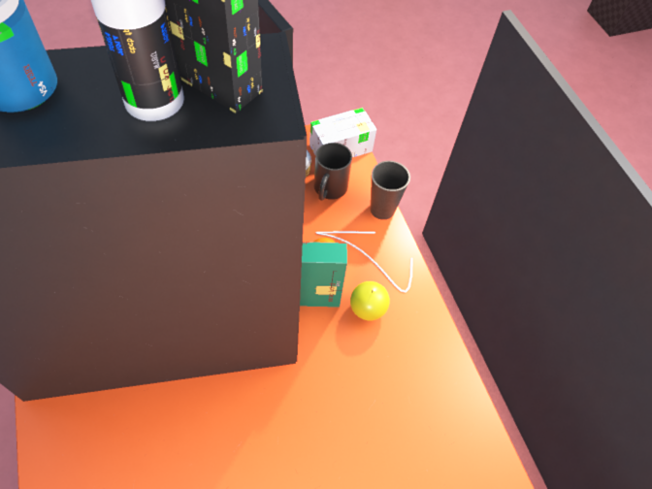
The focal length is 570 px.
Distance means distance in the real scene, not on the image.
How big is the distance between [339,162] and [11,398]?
1176 millimetres

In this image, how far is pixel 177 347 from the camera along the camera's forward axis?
34.67 inches

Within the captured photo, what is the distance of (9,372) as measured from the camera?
851mm

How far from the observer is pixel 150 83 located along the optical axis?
0.50m

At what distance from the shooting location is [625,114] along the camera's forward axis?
2369mm

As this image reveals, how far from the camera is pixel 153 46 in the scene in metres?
0.47

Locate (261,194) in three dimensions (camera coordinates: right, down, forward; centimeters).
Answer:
(-6.7, -5.2, 59.2)

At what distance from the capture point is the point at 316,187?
48.04 inches

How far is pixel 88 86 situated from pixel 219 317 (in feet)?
1.24

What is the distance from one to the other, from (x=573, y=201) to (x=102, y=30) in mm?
997

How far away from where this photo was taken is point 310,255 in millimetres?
955

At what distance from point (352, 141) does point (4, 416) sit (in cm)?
124.0

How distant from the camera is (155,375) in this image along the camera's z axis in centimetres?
96.3

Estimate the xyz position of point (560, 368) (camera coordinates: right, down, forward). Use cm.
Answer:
(55.4, 29.3, 137.3)

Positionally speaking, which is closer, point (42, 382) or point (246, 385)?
point (42, 382)

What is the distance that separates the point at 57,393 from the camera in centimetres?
95.5

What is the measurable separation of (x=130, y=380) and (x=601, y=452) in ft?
3.38

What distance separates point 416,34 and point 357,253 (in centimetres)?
174.2

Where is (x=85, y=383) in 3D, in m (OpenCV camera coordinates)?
(-0.399, 0.231, 0.940)
